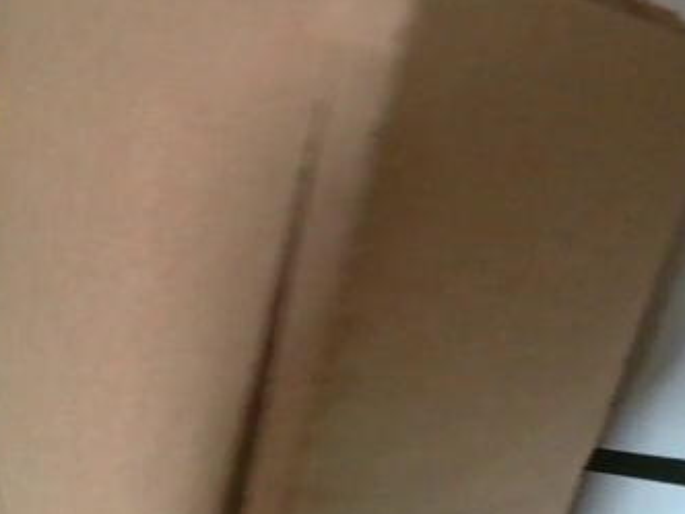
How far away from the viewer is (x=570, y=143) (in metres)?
0.091

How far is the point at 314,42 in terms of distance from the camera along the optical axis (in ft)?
0.276

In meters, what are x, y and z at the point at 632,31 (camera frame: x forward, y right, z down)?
(0.090, 0.032, -0.025)

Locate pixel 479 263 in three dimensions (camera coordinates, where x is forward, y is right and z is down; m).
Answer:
(0.089, 0.015, 0.001)

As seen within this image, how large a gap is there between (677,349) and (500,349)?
0.041 m

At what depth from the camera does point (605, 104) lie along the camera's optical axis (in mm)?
92

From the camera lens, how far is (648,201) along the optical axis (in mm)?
104

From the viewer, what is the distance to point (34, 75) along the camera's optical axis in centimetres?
22.1

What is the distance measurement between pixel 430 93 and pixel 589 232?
0.033m

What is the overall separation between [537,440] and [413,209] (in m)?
0.046

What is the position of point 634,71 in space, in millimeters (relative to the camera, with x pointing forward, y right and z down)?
(92, 33, -21)

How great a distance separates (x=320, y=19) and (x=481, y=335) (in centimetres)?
3.9

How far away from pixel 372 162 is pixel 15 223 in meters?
0.176

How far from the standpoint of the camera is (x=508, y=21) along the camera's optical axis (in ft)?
0.261

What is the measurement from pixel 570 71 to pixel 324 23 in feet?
0.087

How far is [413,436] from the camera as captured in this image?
0.094m

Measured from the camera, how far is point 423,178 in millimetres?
81

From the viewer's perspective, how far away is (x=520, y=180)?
8.9 centimetres
